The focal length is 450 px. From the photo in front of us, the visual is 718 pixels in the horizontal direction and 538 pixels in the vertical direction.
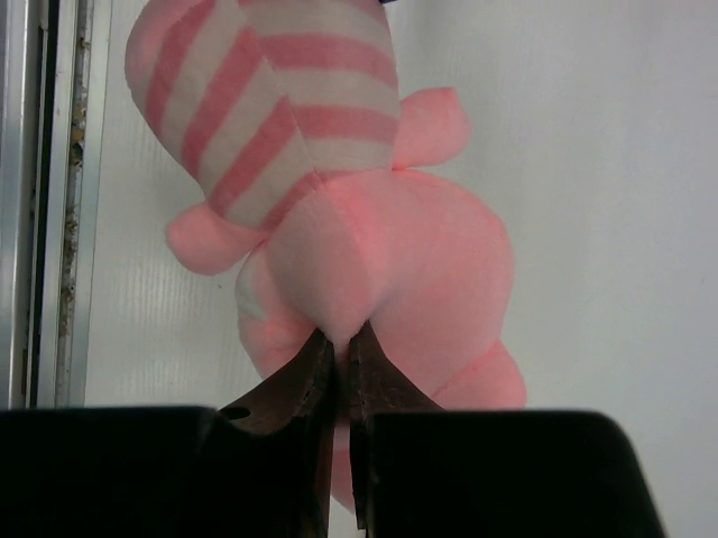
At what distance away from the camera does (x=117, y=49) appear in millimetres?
265

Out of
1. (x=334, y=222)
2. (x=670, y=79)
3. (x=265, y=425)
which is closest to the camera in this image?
(x=265, y=425)

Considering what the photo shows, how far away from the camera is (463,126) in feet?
0.536

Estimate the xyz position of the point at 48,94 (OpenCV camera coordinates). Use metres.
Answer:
(-0.190, -0.108, 0.266)

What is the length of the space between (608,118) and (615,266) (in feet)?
0.366

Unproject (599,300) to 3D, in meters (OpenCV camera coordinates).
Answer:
(0.185, 0.022, 0.341)

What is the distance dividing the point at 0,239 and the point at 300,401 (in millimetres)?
281

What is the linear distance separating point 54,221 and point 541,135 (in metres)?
0.331

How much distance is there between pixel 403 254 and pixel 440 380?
49mm

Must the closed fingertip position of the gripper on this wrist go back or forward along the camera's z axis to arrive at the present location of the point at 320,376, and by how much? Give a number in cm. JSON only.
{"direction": "back", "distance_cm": 5.1}

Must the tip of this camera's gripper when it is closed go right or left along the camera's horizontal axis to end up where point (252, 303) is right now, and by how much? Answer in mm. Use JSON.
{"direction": "left", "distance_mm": 33}

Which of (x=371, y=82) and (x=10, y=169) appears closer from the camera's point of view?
(x=371, y=82)

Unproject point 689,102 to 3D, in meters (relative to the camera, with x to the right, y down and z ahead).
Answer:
(0.252, -0.130, 0.337)

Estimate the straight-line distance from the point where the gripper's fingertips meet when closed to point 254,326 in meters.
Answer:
0.035

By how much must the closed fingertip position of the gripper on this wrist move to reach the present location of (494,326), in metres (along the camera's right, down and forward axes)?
(0.053, 0.000, 0.009)

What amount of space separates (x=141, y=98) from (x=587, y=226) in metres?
0.308

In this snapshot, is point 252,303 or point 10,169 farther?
point 10,169

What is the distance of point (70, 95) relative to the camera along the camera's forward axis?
0.267 meters

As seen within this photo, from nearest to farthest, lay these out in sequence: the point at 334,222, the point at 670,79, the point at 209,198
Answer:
the point at 334,222 < the point at 209,198 < the point at 670,79

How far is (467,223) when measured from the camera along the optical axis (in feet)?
0.503

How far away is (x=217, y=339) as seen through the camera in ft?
0.965

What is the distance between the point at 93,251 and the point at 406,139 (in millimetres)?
225

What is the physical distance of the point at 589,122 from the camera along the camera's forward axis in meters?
0.324

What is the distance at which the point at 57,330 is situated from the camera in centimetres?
28.1

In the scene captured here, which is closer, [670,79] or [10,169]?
[10,169]

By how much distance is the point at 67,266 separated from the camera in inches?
10.99

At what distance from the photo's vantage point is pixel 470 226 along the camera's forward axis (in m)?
0.153
